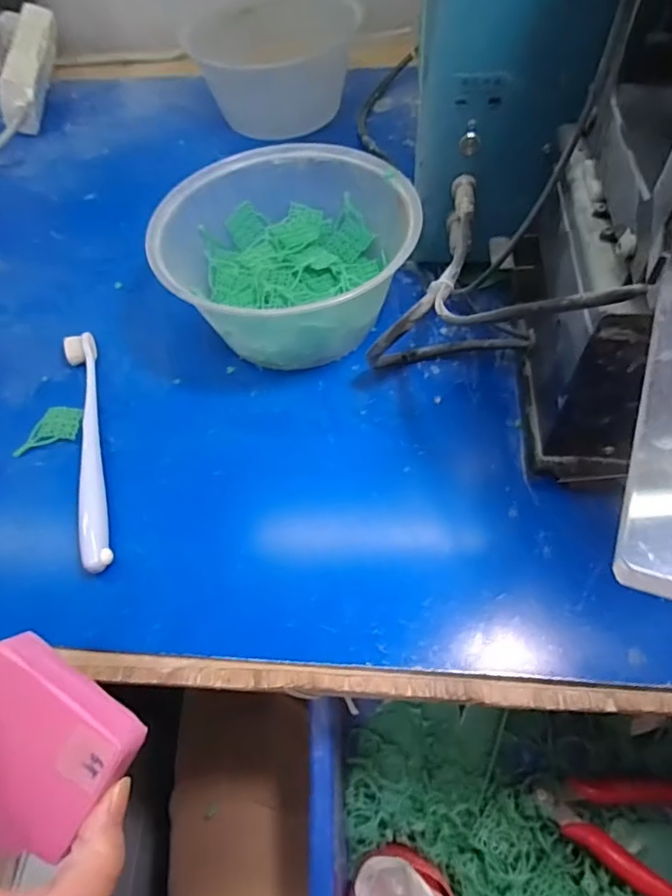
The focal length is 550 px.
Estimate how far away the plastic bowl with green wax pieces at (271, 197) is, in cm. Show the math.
Opposite edges: (144, 240), (419, 238)
Real span across the view ≈ 18.8 cm
Span in the image = √((419 - 144)² + (240 - 238)²) = 275 px
Depth = focal length × real span / span in the image = 550 × 18.8 / 275 = 37.6 cm
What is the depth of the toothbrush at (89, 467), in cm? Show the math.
Opposite edges: (78, 335), (97, 574)
Real span across the view ≈ 15.0 cm
Span in the image = √((97 - 78)² + (574 - 335)²) = 240 px
Depth = focal length × real span / span in the image = 550 × 15.0 / 240 = 34.4 cm
